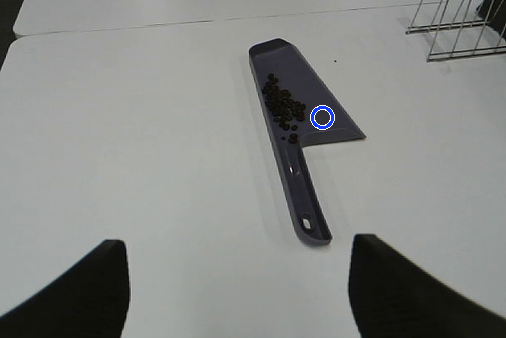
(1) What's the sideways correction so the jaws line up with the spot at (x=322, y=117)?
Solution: Right 11.6 centimeters
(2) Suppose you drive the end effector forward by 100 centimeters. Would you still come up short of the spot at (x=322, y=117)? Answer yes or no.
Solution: No
